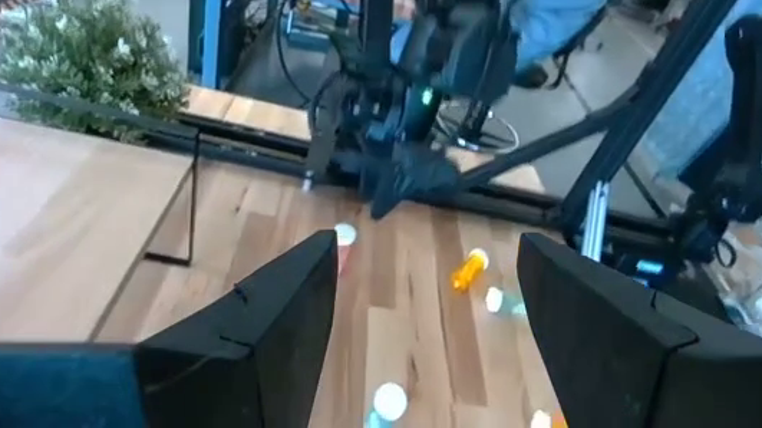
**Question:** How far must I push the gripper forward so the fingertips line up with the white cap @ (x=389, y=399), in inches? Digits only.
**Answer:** 8.1

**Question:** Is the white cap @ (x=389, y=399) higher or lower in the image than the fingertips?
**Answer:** lower

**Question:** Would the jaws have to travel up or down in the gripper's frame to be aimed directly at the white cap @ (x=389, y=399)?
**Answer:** down

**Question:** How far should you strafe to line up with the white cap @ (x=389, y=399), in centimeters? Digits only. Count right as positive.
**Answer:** -1.5

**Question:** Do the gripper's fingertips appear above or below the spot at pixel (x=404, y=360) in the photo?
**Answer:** above

